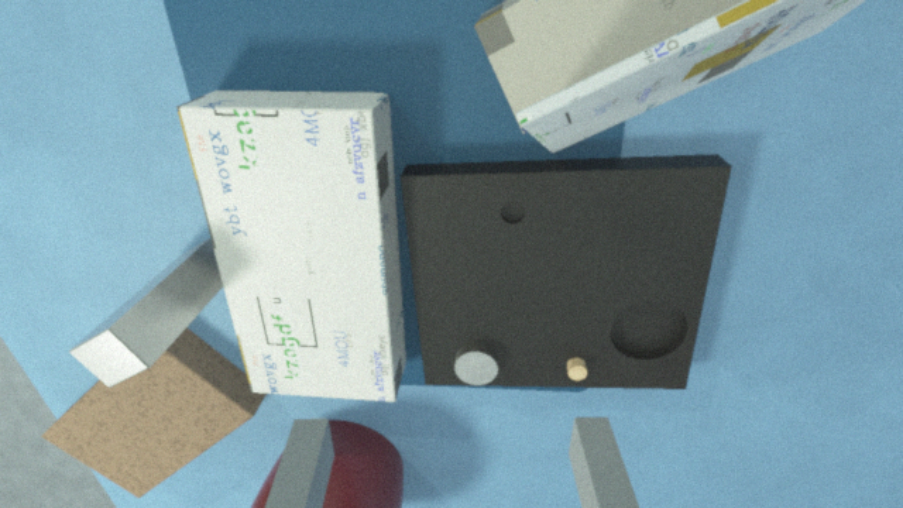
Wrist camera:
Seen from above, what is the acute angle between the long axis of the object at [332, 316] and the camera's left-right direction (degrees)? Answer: about 90°
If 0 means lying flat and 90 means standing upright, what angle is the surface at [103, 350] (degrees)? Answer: about 0°
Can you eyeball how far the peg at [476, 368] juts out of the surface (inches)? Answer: about 0.3 inches
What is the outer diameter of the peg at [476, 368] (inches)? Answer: about 1.0 inches
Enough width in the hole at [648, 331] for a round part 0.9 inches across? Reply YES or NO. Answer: YES
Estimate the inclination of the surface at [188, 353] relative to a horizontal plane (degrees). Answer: about 90°
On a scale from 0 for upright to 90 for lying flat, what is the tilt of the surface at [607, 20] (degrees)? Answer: about 90°
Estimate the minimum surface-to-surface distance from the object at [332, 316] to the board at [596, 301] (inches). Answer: about 0.3 inches
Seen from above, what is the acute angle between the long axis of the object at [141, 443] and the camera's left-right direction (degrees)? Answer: about 42°
